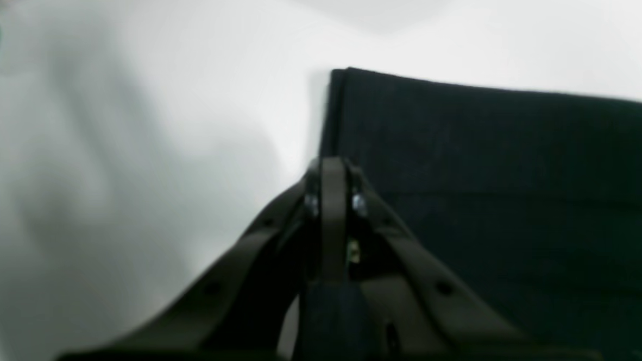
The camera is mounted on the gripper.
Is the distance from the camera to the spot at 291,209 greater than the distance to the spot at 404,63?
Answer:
No.
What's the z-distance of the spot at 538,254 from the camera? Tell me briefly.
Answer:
About 153 mm from the camera.
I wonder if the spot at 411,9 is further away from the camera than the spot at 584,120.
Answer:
Yes.
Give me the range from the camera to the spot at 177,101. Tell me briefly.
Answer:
Estimated at 216 mm.
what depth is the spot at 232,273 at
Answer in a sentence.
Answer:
The depth is 68 mm.
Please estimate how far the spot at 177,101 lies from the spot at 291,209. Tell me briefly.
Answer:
About 170 mm, straight-line.
